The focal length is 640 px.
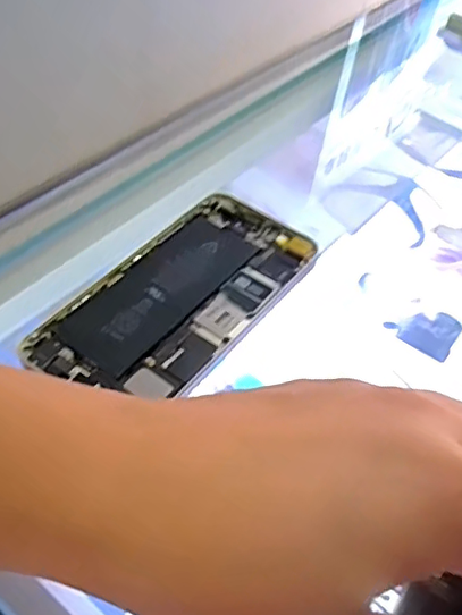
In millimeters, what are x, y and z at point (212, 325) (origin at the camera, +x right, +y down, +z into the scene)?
(-7, 7, 243)

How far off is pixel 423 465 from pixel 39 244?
0.20 m

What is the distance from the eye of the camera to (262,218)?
0.29m

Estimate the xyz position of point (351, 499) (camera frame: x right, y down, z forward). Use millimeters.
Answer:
(24, 38, 125)

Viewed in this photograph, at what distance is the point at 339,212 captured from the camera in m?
0.64

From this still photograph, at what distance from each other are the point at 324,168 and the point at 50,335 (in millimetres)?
493

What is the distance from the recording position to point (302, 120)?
0.66 metres

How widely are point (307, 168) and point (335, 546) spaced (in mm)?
576

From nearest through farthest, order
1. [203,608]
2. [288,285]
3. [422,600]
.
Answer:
[203,608]
[422,600]
[288,285]

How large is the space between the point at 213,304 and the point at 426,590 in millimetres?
124

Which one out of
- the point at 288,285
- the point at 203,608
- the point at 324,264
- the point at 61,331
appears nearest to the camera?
the point at 203,608

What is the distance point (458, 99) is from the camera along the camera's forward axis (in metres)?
0.84

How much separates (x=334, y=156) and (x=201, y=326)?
1.603 feet

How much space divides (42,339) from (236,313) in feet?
0.24

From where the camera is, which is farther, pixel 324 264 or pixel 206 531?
pixel 324 264

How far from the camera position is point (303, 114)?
0.67 m

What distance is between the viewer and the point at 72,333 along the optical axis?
9.09 inches

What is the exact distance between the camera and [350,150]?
70.2 centimetres

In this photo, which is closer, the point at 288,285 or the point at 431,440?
the point at 431,440

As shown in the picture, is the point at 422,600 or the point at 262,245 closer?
the point at 422,600

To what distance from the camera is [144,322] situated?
0.24 metres

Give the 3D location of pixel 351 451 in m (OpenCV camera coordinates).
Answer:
(0.025, 0.030, 0.134)

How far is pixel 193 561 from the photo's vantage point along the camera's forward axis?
4.80 inches
